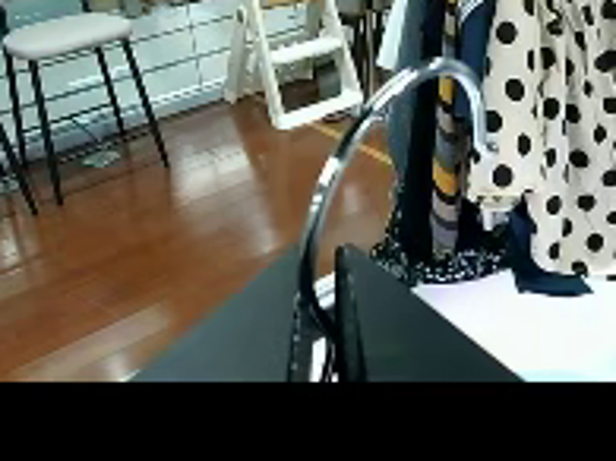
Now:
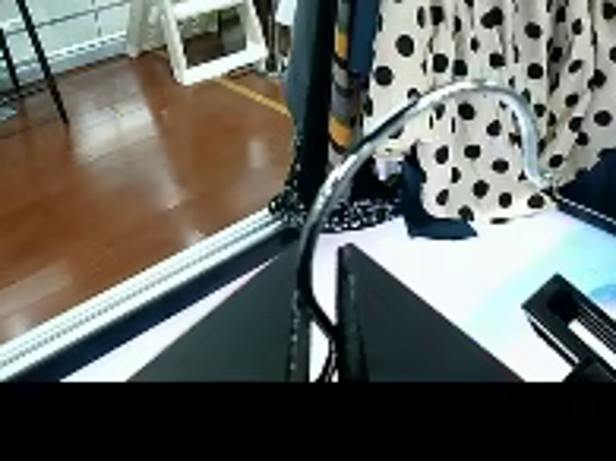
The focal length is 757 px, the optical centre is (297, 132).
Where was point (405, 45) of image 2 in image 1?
[515, 89]
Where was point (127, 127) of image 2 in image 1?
[225, 171]
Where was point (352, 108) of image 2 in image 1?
[456, 155]
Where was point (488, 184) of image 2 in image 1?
[603, 238]
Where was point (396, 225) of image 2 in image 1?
[503, 279]
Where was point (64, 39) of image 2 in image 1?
[166, 85]
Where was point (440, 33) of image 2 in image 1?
[551, 76]
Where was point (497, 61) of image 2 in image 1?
[613, 106]
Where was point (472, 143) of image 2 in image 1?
[585, 193]
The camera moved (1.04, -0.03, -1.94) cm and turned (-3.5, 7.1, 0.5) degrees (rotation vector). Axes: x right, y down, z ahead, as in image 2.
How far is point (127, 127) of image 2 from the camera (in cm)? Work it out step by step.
In image 1: (225, 171)
Lens distortion: small
Without the rotation = (225, 171) rotated by (3.5, -7.1, -0.5) degrees = (129, 126)
Disparity in x = 129 − 127 = 2 px, too small to triangulate
Depth by eye ≈ 314.9 cm
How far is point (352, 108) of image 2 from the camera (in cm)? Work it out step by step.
In image 1: (456, 155)
Lens distortion: small
Without the rotation = (456, 155) rotated by (3.5, -7.1, -0.5) degrees = (360, 108)
Disparity in x = 360 − 352 = 8 px, too small to triangulate
Depth by eye ≈ 107.6 cm
